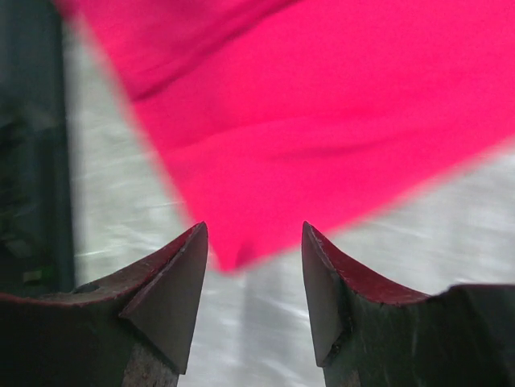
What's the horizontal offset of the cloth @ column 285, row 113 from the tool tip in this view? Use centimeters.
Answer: 1.8 cm right
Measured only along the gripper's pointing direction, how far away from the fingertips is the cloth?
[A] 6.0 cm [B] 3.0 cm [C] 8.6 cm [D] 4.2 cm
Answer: C
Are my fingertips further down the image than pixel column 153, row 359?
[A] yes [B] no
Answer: B
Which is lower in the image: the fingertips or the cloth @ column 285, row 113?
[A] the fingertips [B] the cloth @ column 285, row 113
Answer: A
